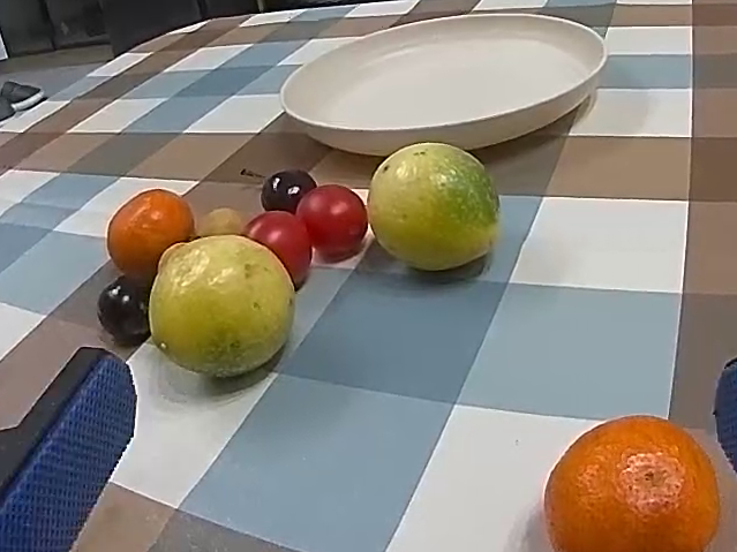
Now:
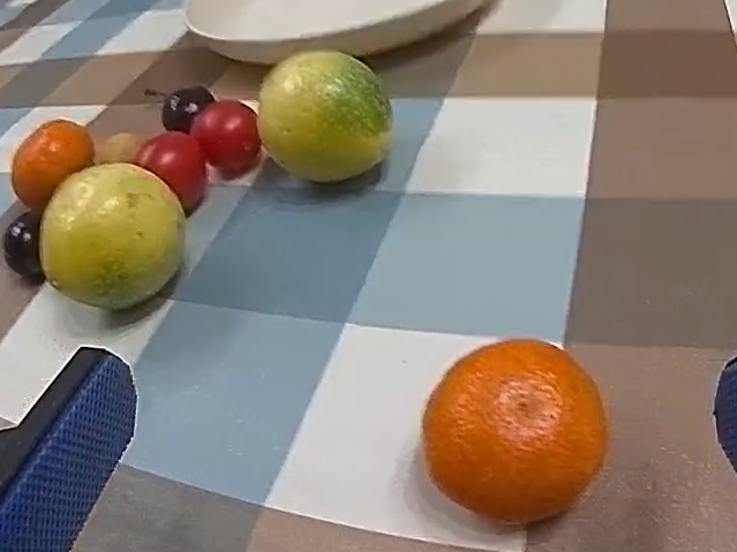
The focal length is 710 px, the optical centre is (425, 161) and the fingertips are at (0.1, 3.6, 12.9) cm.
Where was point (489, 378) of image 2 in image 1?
[618, 450]
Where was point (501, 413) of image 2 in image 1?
[630, 482]
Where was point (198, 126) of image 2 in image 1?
[304, 207]
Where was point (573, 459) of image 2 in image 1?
[695, 526]
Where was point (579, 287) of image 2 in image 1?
[680, 375]
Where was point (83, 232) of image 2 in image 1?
[198, 298]
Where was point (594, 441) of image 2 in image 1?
[711, 511]
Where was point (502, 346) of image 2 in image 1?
[626, 422]
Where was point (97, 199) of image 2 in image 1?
[213, 268]
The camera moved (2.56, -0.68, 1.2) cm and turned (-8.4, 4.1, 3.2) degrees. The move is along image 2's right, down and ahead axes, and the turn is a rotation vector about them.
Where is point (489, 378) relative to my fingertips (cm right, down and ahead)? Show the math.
Match in image 1: (618, 450)
Lens distortion: too large to triangulate
Depth ≈ 17.5 cm
Right of the camera ≈ 1.6 cm
Down from the camera ≈ 5.6 cm
From the fingertips = (right, down, depth) - fingertips = (1.6, 5.6, 17.5) - (0.1, 3.6, 12.9) = (1.5, 2.0, 4.6) cm
Between the fingers? no
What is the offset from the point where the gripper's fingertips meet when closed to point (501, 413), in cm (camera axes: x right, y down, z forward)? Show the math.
Match in image 1: (630, 482)
Lens distortion: too large to triangulate
Depth ≈ 16.7 cm
Right of the camera ≈ 1.9 cm
Down from the camera ≈ 6.2 cm
From the fingertips = (right, down, depth) - fingertips = (1.9, 6.2, 16.7) - (0.1, 3.6, 12.9) = (1.8, 2.6, 3.8) cm
Between the fingers? no
